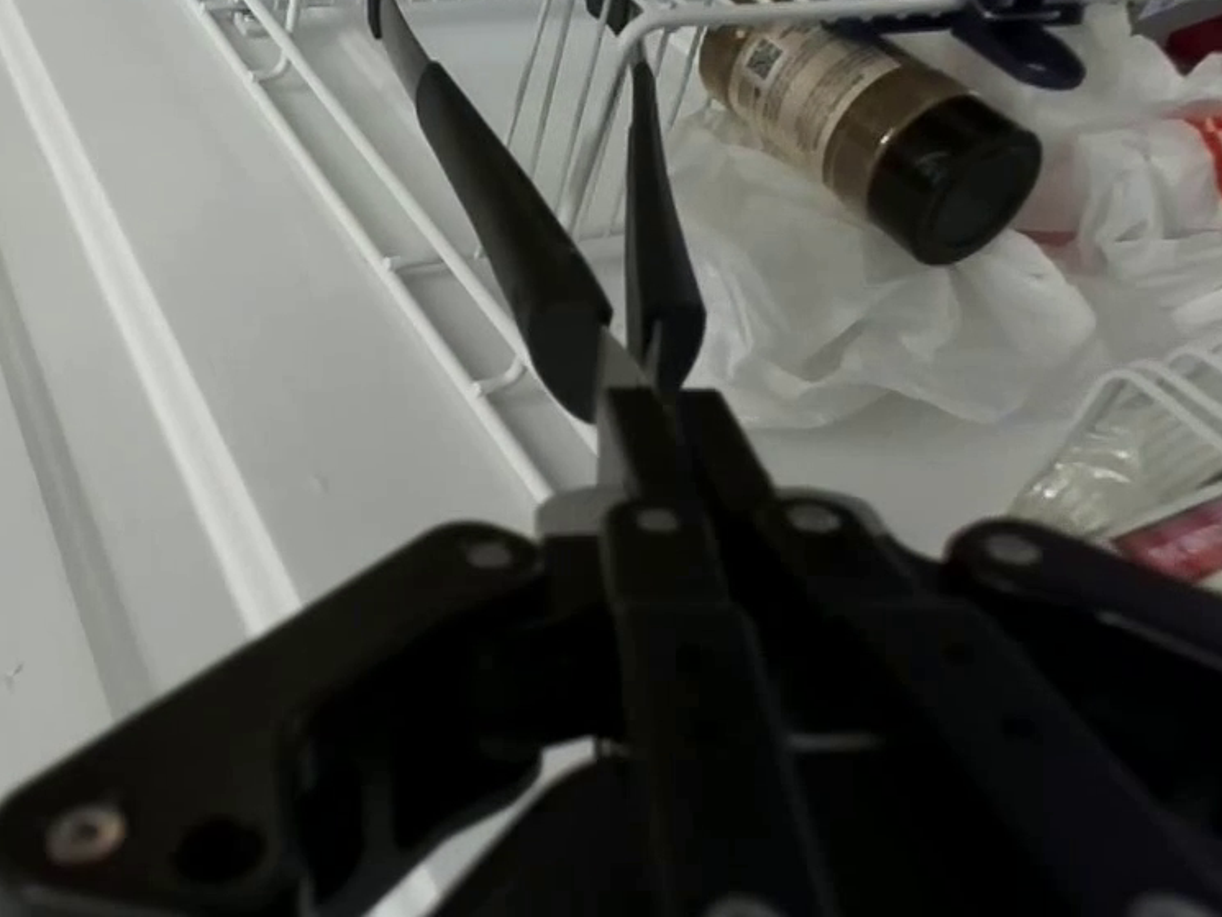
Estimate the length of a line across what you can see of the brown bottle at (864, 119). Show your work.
Physical size ≈ 4.2 cm
Edge pixels: (821, 183), (908, 55)
Size in pixels = sqrt((908 - 821)^2 + (183 - 55)^2) = 155 px
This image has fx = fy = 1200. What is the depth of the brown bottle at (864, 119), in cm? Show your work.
Distance = focal length * physical size / size in pixels = 1200 * 4.2 / 155 = 32.5 cm
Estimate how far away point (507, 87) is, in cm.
53.0
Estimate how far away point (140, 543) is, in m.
0.300
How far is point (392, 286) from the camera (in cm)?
38.5
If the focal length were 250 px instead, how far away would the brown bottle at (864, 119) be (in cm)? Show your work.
Distance = focal length * physical size / size in pixels = 250 * 4.2 / 155 = 6.8 cm
